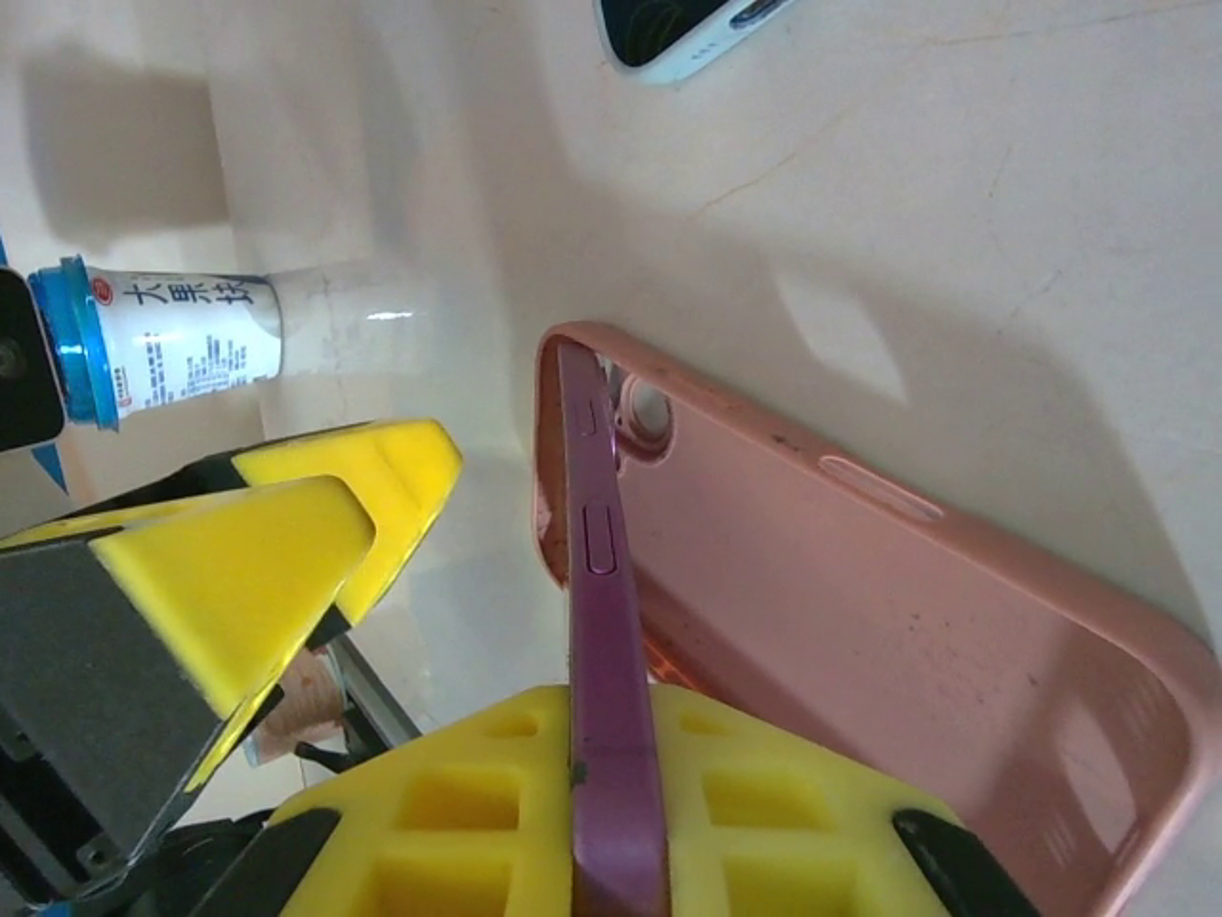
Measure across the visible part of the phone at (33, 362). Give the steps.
Physical size ~ 3.6 cm
Opposite edges: (33, 297), (33, 446)
Apparent size = 446 - 297 = 149 px
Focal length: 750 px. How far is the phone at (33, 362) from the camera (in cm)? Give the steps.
Distance = focal length * physical size / apparent size = 750 * 3.6 / 149 = 18.1 cm
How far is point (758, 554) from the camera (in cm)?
14.8
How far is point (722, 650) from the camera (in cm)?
16.2
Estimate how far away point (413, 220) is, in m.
0.26
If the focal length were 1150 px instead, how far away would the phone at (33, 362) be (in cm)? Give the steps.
Distance = focal length * physical size / apparent size = 1150 * 3.6 / 149 = 27.8 cm
